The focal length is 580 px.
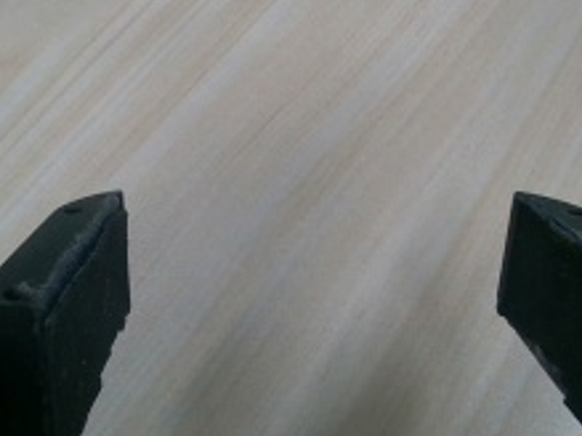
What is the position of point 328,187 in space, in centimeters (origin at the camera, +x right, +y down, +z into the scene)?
(0.9, -0.8, 15.1)

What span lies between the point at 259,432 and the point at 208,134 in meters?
0.078

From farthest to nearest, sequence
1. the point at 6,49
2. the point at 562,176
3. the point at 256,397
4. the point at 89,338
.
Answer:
the point at 6,49 → the point at 562,176 → the point at 256,397 → the point at 89,338

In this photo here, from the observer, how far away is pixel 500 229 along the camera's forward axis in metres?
0.146

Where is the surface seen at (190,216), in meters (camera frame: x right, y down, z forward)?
(-0.026, 0.000, 0.148)

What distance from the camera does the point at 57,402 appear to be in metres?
0.069

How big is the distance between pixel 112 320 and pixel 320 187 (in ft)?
0.243

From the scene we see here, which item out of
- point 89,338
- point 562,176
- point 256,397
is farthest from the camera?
point 562,176

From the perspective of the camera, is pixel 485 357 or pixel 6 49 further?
pixel 6 49

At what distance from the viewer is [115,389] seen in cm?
13.0

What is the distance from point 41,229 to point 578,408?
80 millimetres

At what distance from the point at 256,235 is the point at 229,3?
0.262ft

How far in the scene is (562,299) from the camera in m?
0.087

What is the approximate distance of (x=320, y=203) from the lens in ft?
0.489

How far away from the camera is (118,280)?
9.2 cm

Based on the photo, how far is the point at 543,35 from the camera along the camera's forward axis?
17.1 centimetres

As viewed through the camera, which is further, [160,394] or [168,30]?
[168,30]

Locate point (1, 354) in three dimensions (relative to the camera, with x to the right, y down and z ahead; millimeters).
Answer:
(-33, 16, 65)

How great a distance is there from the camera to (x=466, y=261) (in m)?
0.142

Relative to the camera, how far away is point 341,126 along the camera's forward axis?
0.159 metres

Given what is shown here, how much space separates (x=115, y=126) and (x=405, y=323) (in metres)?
0.094

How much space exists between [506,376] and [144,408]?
0.263 ft

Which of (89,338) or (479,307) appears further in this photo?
(479,307)
